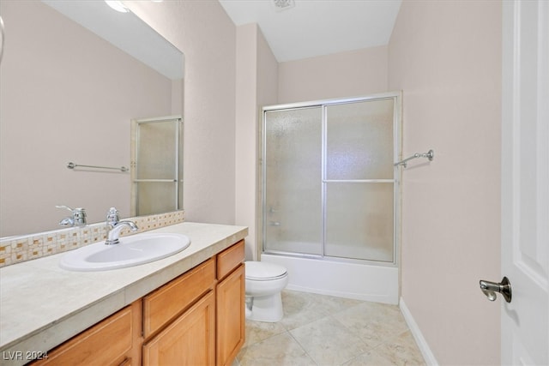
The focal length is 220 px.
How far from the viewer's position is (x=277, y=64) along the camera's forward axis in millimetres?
3098

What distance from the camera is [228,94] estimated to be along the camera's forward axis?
2.23 m

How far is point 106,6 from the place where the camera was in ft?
3.77

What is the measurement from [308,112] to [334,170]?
69 centimetres

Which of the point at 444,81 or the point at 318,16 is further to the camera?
the point at 318,16

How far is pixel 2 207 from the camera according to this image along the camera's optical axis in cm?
81

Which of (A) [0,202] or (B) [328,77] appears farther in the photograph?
(B) [328,77]

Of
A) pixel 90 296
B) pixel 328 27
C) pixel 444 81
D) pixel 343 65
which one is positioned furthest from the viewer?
pixel 343 65

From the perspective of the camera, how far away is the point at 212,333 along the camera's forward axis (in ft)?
3.49

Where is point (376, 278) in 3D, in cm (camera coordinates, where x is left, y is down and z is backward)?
(-95, 89, -209)

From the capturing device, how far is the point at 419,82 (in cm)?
159

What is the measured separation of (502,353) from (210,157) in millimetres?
1903

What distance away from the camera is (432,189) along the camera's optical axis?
1.32 meters

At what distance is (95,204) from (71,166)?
8.1 inches

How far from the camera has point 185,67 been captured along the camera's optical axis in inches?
65.5

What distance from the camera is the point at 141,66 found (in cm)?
134

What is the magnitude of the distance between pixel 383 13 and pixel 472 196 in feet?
7.04

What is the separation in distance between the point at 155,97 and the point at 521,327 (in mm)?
1832

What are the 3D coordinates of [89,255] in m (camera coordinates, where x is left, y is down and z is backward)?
(0.73, 0.29, -0.89)

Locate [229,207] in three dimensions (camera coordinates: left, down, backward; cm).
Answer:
(46, 25, -226)

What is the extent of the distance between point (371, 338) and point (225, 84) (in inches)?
96.6

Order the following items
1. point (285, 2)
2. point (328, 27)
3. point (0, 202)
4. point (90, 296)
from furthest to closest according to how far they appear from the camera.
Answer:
1. point (328, 27)
2. point (285, 2)
3. point (0, 202)
4. point (90, 296)

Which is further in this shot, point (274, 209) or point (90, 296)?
point (274, 209)
